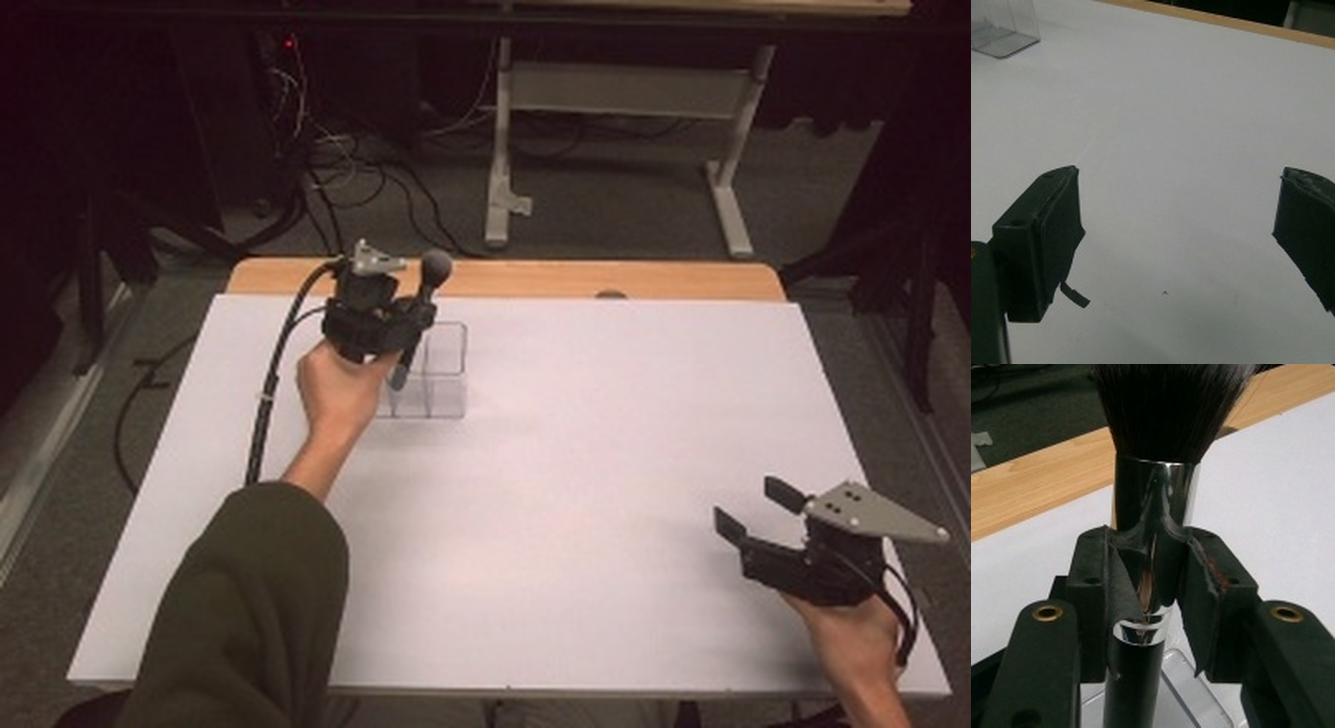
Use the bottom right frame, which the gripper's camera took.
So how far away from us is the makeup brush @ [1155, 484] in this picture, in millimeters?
89 millimeters, roughly.
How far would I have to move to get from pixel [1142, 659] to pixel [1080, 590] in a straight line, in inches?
Around 1.3 inches.
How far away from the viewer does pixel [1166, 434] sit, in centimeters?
Approximately 8.6 centimeters.
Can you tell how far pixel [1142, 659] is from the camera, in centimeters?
Somewhere near 9.6 centimeters.
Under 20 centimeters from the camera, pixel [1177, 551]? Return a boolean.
true
